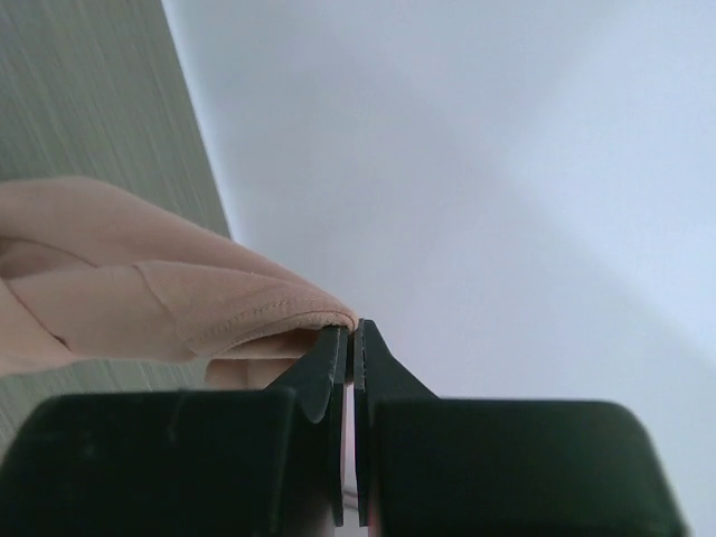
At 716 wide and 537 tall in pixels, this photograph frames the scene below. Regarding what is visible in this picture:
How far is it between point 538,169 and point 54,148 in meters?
0.49

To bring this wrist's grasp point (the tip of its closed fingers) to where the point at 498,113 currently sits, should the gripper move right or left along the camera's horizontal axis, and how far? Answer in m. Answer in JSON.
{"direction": "right", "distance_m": 0.145}

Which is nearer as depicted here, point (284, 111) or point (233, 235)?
point (284, 111)

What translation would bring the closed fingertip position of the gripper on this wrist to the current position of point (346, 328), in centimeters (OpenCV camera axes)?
(-0.1, -0.1, -2.7)

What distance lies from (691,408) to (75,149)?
721 millimetres

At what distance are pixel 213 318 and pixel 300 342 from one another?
0.114 feet

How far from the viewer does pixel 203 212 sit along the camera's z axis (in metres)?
0.59

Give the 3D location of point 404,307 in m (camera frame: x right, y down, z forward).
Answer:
(0.060, 0.053, 0.592)

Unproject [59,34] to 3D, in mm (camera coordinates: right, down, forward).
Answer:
(-296, -231, 428)

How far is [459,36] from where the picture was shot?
17.05 inches

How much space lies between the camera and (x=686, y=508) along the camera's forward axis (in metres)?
0.54

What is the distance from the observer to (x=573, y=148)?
43.3 cm

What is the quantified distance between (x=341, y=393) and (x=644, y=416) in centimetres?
57.3

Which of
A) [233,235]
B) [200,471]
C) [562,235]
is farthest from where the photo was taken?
[233,235]

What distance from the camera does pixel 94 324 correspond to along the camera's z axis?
202mm

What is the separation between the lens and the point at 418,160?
503 mm

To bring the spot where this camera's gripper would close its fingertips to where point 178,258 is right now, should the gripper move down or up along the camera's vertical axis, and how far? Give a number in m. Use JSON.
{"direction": "up", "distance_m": 0.022}

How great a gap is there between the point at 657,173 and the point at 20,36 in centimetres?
60.6

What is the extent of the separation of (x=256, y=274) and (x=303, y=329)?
2.9cm

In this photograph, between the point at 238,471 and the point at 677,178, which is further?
the point at 677,178

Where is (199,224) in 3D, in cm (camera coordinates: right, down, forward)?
(-21.5, -5.9, 58.6)

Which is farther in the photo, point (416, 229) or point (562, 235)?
point (416, 229)

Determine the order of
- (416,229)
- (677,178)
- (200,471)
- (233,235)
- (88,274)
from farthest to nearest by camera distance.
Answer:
1. (233,235)
2. (416,229)
3. (677,178)
4. (88,274)
5. (200,471)

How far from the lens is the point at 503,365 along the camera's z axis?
1.859 ft

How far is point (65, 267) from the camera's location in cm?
20.8

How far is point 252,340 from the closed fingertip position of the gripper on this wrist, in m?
0.04

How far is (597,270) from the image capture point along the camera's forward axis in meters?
0.47
